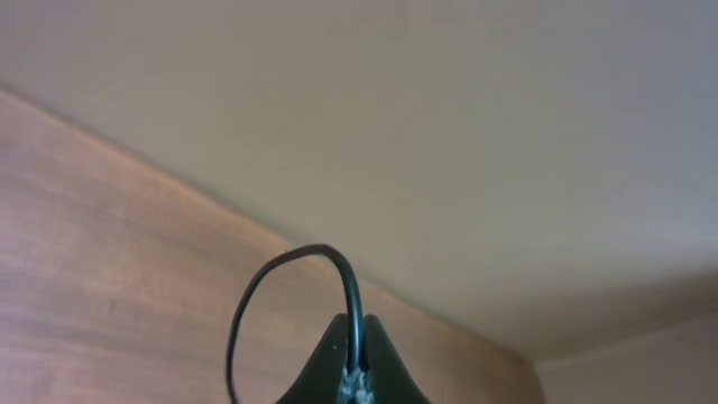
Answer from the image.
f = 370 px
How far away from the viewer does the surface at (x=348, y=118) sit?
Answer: 18.9 in
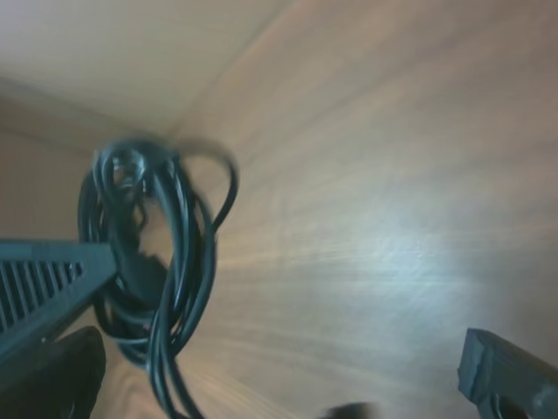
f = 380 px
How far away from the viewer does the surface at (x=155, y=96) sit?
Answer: 33.0 in
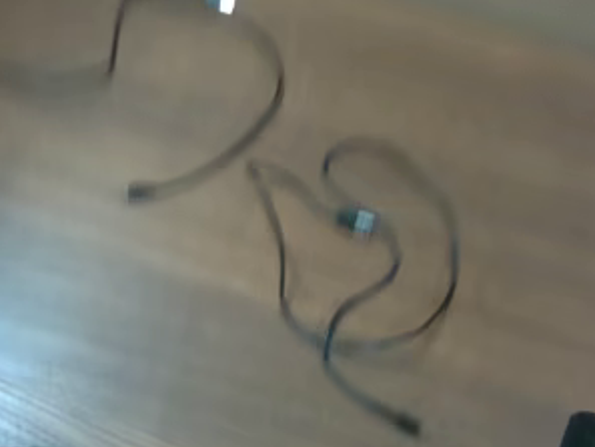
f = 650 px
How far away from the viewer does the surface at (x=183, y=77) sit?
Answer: 23.5 in
